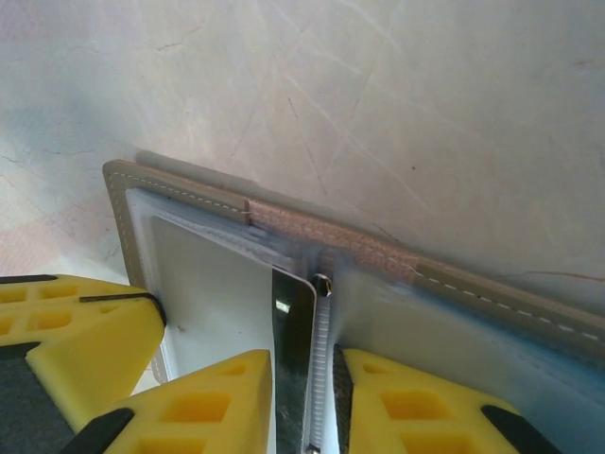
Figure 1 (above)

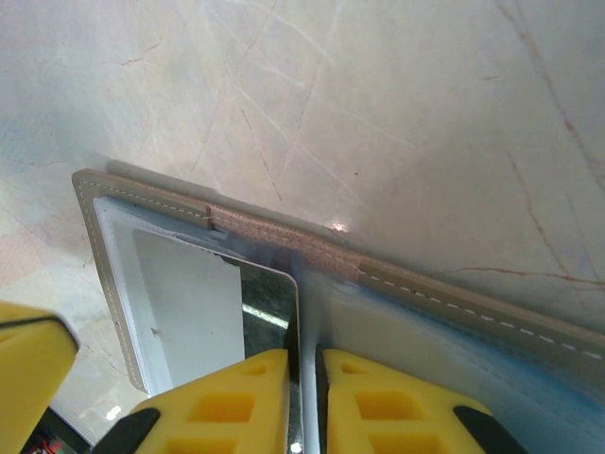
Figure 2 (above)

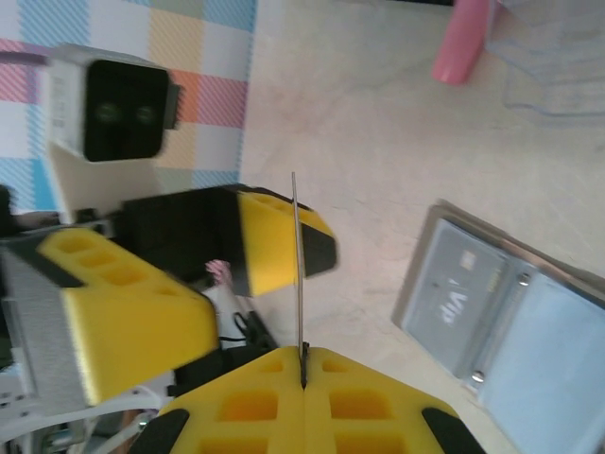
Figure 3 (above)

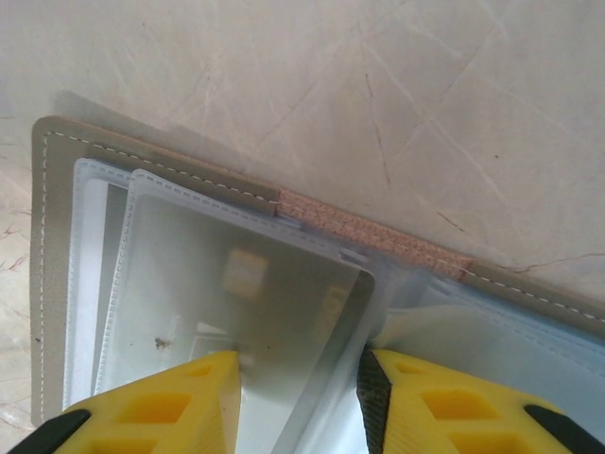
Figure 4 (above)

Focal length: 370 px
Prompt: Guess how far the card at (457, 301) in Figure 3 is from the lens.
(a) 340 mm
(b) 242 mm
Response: b

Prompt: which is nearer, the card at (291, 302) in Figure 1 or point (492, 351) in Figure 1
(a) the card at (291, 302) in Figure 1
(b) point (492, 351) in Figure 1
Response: b

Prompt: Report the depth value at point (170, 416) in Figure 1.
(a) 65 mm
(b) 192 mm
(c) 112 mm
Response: a

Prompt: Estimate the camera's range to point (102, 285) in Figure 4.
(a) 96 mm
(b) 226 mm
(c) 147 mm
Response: a

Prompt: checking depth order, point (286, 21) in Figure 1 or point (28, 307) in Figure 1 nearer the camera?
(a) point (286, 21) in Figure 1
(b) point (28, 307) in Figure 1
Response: a

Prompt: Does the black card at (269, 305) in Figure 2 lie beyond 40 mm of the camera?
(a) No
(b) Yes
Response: b

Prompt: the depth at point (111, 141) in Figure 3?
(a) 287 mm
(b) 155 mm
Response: b

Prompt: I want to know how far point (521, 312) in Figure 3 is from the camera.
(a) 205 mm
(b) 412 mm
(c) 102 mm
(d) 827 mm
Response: a

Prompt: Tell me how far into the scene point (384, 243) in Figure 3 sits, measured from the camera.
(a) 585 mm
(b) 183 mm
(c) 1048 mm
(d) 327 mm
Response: d

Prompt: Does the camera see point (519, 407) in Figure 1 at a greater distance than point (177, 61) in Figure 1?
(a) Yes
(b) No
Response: b

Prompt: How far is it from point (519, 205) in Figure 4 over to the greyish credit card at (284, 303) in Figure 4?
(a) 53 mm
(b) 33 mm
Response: a

